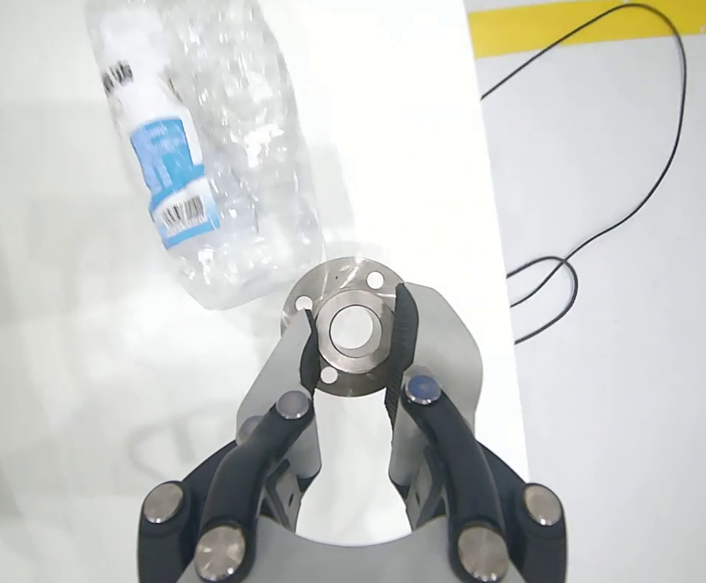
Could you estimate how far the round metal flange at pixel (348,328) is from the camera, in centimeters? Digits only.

11.9

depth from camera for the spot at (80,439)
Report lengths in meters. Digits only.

0.208

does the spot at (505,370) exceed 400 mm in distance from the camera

no

